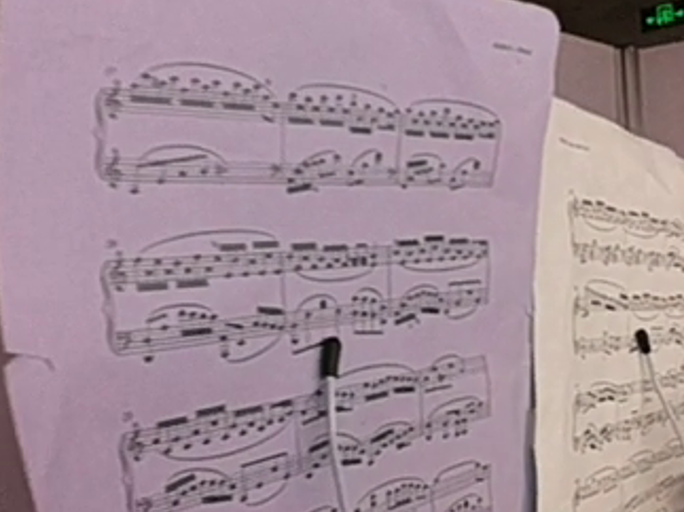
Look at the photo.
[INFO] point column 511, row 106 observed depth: 26 centimeters
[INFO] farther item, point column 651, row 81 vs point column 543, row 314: point column 651, row 81
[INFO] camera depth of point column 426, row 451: 26 centimeters
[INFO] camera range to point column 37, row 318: 17 centimeters
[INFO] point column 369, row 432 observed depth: 24 centimeters
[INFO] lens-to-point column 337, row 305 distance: 23 centimeters
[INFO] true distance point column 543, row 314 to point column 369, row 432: 10 centimeters
